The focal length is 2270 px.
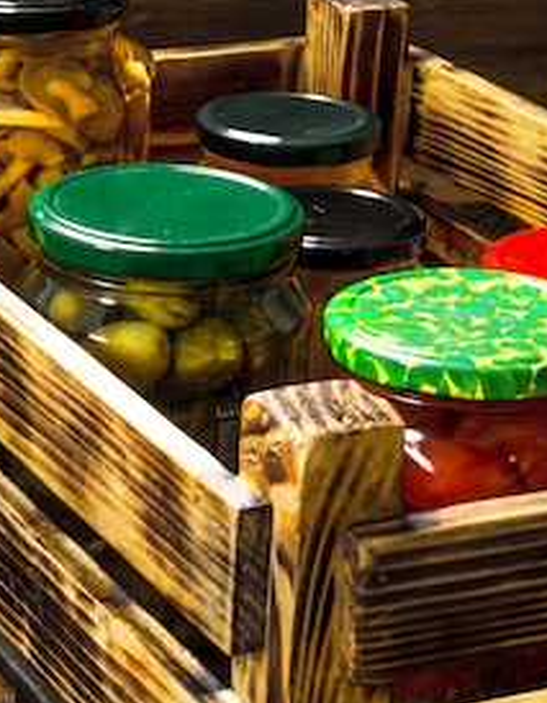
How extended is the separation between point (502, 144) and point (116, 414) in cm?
42

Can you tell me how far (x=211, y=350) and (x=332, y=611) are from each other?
0.17 metres

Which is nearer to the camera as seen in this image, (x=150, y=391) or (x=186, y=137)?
(x=150, y=391)

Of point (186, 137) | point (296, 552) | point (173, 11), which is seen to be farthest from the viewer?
point (173, 11)

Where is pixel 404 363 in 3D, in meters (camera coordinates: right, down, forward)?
(0.04, 0.00, 0.79)

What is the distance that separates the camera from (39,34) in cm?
103

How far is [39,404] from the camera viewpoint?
88 centimetres

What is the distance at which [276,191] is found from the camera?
95 cm

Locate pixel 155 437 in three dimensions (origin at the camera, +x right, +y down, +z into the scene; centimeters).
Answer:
(-4, 3, 80)

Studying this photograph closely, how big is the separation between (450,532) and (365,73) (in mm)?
532

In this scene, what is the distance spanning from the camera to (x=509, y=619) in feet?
2.56

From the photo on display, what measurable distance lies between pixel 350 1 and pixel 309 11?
34 millimetres

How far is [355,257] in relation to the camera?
3.31 feet

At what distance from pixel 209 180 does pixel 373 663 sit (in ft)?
0.89

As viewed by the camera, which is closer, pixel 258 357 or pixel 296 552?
pixel 296 552

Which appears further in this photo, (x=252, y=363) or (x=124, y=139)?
(x=124, y=139)

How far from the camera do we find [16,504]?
0.91 meters

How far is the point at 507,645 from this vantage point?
2.57ft

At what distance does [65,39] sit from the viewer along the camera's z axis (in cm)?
104

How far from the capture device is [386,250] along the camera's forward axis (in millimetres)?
1011

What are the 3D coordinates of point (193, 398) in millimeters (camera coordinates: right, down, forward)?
(-31, 19, 901)

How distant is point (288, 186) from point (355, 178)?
48mm

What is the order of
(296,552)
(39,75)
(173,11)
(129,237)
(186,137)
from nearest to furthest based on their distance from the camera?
(296,552) < (129,237) < (39,75) < (186,137) < (173,11)
